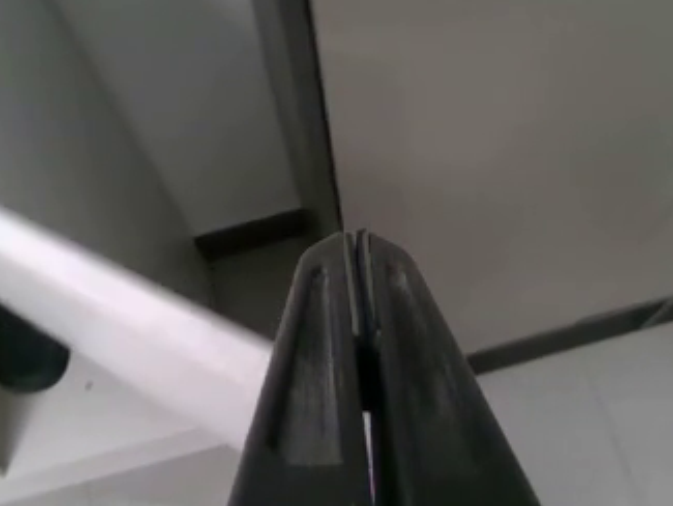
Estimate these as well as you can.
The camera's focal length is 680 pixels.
- What's the range from the camera to the point at x=50, y=463?
Options: 0.849 m | 0.244 m | 0.455 m | 0.131 m
- 0.849 m
- Measure the point at x=582, y=434 to the point at x=145, y=411, straight line.
Options: 0.341 m | 1.048 m | 0.598 m
- 0.598 m
- Depth of the point at x=88, y=413 from the viewer?
Options: 0.449 m | 0.233 m | 0.864 m | 0.121 m
- 0.864 m
- need distance the point at x=50, y=463 to the point at x=607, y=422
Options: 0.501 m | 1.145 m | 0.758 m
- 0.758 m
